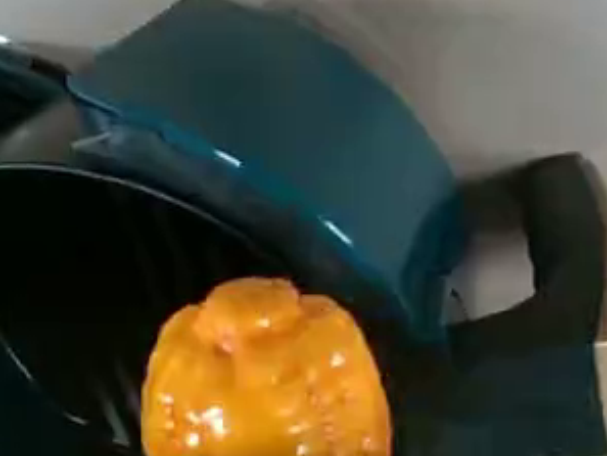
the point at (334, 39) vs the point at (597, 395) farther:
the point at (334, 39)
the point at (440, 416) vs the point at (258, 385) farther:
the point at (440, 416)
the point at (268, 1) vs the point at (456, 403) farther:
the point at (268, 1)
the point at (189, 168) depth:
186 mm
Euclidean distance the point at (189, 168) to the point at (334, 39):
122 mm
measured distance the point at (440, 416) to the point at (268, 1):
166 mm
